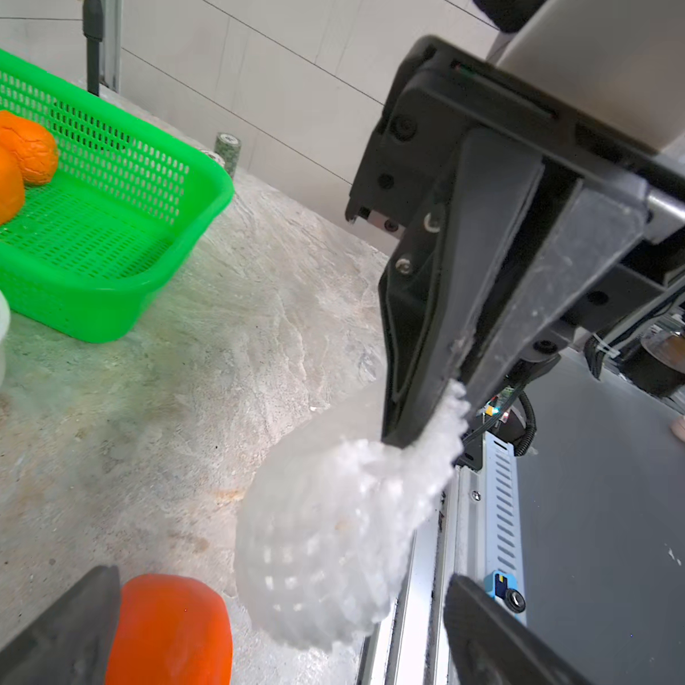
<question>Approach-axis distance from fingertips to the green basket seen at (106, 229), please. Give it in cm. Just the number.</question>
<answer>39.4</answer>
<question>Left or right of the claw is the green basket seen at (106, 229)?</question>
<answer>left</answer>
